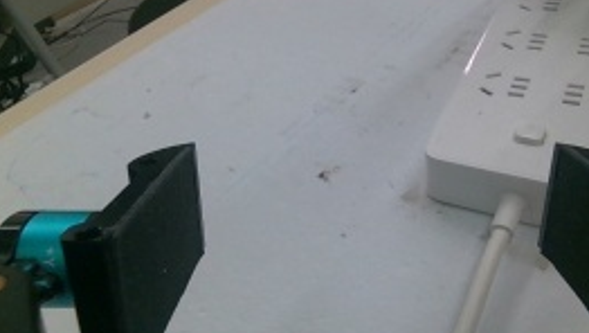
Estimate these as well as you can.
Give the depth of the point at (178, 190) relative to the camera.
From the viewpoint of this photo, the point at (178, 190) is 94 mm away.
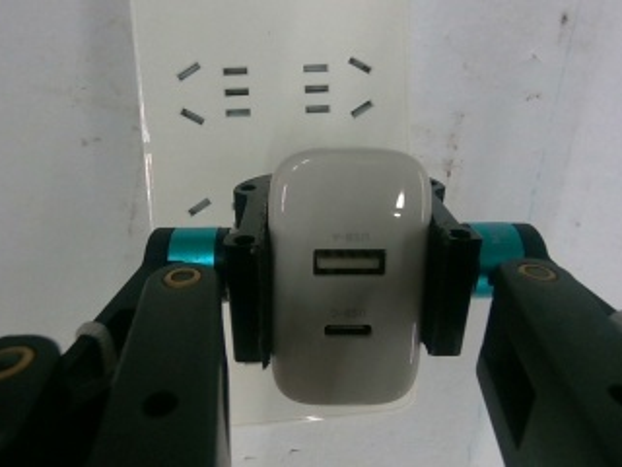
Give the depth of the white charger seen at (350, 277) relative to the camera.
From the viewpoint of this photo, the white charger seen at (350, 277) is 94 mm away.
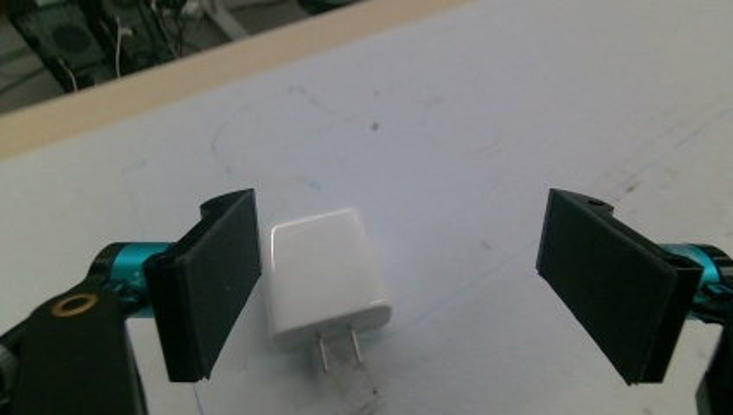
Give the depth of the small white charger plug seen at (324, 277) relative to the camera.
From the viewpoint of this photo, the small white charger plug seen at (324, 277) is 148 mm away.
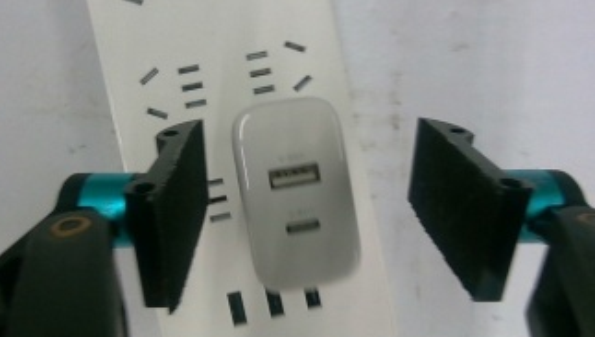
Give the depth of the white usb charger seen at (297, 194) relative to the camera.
From the viewpoint of this photo, the white usb charger seen at (297, 194) is 139 mm away.
